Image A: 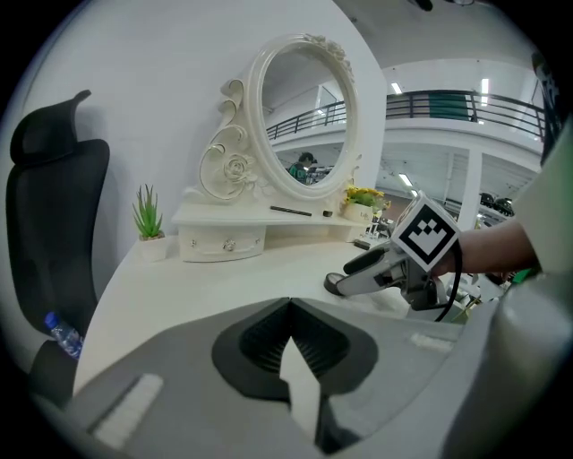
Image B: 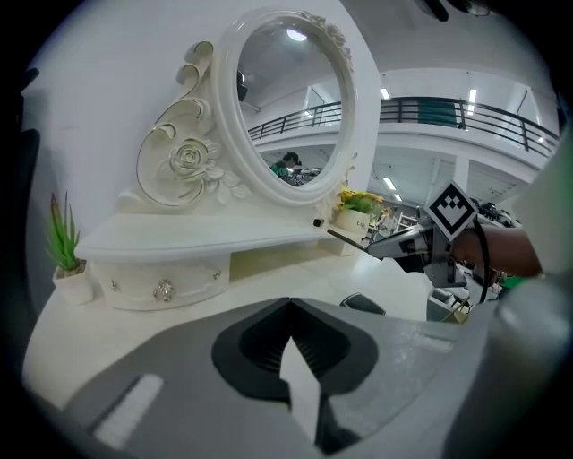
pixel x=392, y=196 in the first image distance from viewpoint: 156 in
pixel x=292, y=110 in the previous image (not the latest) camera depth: 163 in
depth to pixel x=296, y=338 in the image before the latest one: 4 in
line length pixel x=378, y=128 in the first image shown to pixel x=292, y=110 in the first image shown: 206 in
